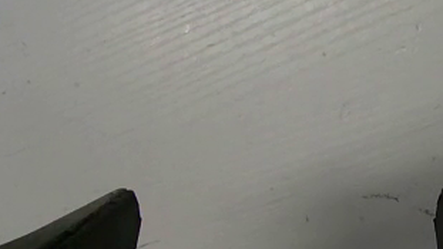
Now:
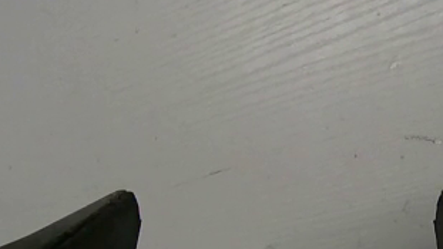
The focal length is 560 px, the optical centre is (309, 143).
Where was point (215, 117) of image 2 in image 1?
[136, 182]
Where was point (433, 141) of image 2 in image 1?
[396, 199]
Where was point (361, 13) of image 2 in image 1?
[303, 53]
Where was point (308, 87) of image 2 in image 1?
[245, 142]
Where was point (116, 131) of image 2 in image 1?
[13, 203]
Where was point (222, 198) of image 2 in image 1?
out of view
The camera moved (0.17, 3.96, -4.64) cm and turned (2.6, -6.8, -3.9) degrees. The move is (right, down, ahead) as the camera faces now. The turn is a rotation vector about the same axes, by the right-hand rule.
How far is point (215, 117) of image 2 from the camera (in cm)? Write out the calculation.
In image 1: (136, 182)
Lens distortion: small
Corrected for the turn = (136, 182) rotated by (-2.6, 6.8, 3.9) degrees = (203, 197)
Disparity in y = 197 - 117 = 80 px
Pixels from centre = 197 - 143 = 54 px
Depth = (focal length × move down - pixels from centre × move ahead) / disparity = (560 × 3.96 - 54 × (-4.64)) / 80 = (2217.6 - (-250.56)) / 80 = 2468.16 / 80 = 30.9 cm
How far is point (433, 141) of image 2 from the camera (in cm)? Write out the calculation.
In image 1: (396, 199)
Lens distortion: small
Corrected for the turn = (396, 199) rotated by (-2.6, 6.8, 3.9) degrees = (461, 235)
Disparity in y = 235 - 141 = 94 px
Pixels from centre = 235 - 143 = 92 px
Depth = (focal length × move down - pixels from centre × move ahead) / disparity = (560 × 3.96 - 92 × (-4.64)) / 94 = (2217.6 - (-426.88)) / 94 = 2644.48 / 94 = 28.1 cm
